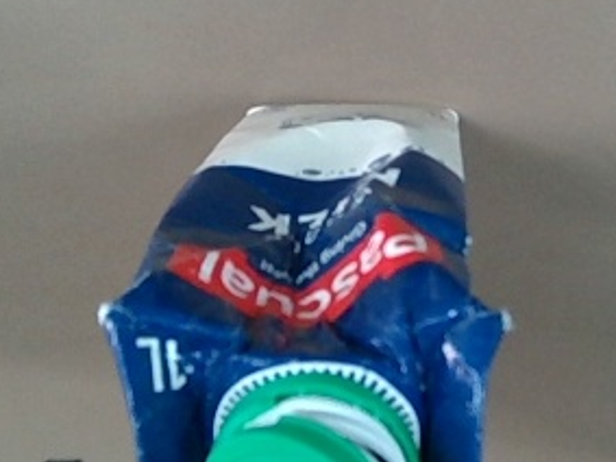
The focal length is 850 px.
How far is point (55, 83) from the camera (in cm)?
30.2
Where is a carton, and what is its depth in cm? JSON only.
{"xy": [305, 314], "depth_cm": 13.5}
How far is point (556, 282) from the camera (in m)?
0.312
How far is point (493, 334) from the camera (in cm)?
12.4
